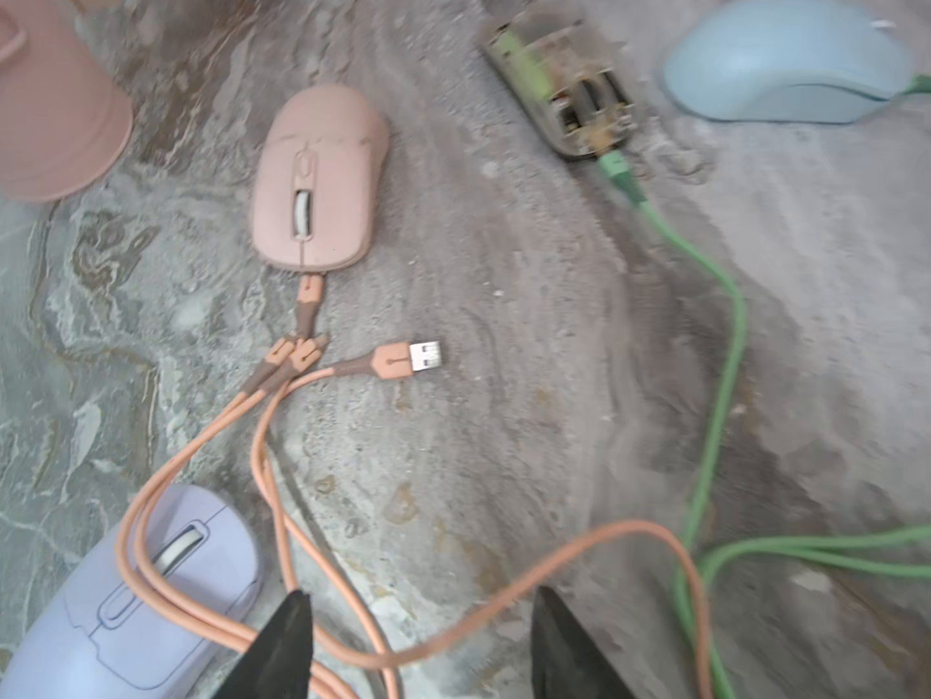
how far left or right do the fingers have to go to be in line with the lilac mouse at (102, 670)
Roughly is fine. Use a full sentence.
The TCP must translate sideways to align with the lilac mouse at (102, 670), by 102 millimeters left.
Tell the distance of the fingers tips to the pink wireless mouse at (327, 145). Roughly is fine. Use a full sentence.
The gap from the gripper tips to the pink wireless mouse at (327, 145) is around 189 millimeters.
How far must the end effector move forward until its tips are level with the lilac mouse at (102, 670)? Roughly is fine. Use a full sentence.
Along the tool axis, the lilac mouse at (102, 670) sits beyond the tool tip by 19 millimeters.
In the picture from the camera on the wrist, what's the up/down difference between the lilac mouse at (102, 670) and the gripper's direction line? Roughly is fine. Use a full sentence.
Aligning the fingers with the lilac mouse at (102, 670), as seen in the wrist camera, takes a vertical move of 53 millimeters down.
